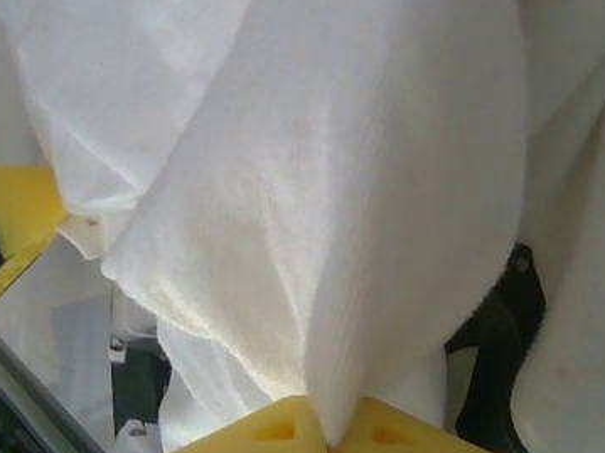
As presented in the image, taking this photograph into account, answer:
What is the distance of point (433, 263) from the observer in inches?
3.51

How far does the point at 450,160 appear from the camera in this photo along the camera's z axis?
0.277ft

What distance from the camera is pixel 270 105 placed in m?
0.09

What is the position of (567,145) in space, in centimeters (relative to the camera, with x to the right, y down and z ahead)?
(4.4, -1.4, 10.8)

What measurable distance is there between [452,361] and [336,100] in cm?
7.5

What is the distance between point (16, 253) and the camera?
0.23 meters

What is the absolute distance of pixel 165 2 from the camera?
12.8 centimetres

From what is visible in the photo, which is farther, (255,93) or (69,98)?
(69,98)

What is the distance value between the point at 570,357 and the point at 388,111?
61 mm

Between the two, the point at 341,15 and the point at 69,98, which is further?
the point at 69,98

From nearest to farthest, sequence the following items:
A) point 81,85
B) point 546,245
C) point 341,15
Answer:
point 341,15
point 546,245
point 81,85

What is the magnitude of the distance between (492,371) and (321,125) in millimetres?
73

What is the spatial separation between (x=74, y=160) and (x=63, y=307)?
20.0 cm

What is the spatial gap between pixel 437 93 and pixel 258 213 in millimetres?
28

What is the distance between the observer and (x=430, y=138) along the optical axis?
8.1cm

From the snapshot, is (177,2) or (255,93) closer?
(255,93)

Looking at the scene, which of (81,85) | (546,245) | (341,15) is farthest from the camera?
(81,85)

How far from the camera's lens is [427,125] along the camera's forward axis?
0.263 feet

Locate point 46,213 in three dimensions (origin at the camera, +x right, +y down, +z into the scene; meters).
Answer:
(-0.089, -0.005, 0.235)

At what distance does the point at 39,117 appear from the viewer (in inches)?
6.86

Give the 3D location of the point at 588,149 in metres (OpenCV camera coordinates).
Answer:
(0.048, -0.013, 0.108)

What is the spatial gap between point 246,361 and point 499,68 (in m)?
0.05

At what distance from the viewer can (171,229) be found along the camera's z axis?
97mm
